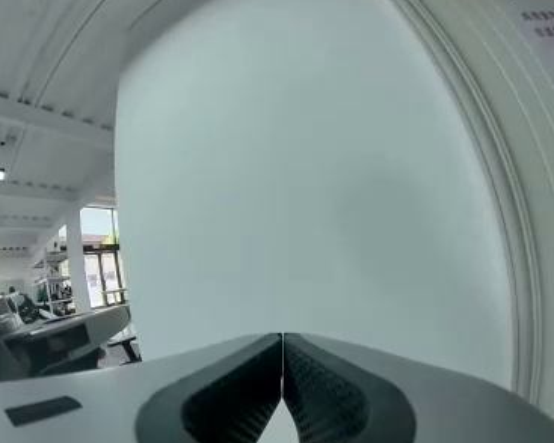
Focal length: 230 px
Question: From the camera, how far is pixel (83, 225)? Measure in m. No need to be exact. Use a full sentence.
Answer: By my estimate, pixel (83, 225) is 3.89 meters from the camera.

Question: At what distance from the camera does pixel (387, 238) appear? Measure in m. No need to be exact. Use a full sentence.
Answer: Looking through the camera, pixel (387, 238) is about 0.56 meters away.

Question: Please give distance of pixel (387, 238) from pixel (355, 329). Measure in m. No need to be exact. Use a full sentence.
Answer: The distance from pixel (387, 238) to pixel (355, 329) is 0.27 meters.

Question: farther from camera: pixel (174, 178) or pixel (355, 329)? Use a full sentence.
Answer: Between pixel (174, 178) and pixel (355, 329), the more distant from the lens is pixel (174, 178).

